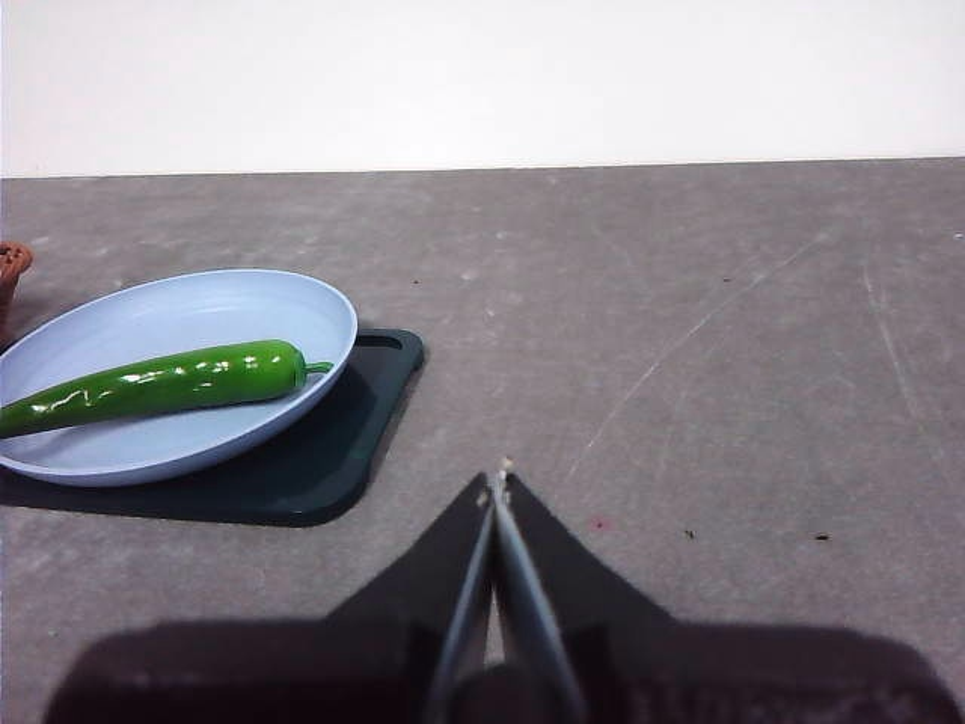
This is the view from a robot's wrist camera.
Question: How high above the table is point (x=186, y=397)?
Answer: Its height is 0.021 m.

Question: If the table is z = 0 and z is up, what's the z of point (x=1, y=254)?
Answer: It's 0.059 m up.

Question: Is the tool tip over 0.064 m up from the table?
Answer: Yes.

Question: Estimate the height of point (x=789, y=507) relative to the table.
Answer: It's 0.000 m up.

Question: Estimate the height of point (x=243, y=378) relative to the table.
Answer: It's 0.029 m up.

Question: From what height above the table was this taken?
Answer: The camera is at 0.220 m.

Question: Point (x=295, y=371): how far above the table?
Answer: Its height is 0.027 m.

